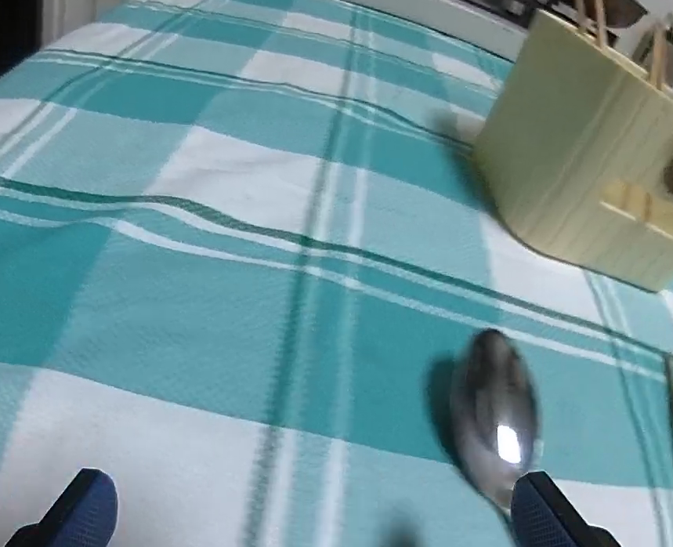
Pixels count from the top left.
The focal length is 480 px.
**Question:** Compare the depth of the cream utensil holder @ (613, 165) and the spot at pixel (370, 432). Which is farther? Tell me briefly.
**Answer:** The cream utensil holder @ (613, 165).

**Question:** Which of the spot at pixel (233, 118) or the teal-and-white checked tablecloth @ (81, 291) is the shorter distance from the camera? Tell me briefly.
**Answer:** The teal-and-white checked tablecloth @ (81, 291) is nearer the lens.

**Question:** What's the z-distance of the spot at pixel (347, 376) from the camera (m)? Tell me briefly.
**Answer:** It's roughly 0.170 meters from the lens.

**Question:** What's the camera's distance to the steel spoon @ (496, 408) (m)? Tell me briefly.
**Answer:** The camera is 0.155 meters from the steel spoon @ (496, 408).

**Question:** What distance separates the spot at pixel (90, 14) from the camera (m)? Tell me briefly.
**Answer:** 0.601 meters, roughly.

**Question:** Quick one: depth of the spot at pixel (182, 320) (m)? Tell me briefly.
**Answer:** Its depth is about 0.166 meters.

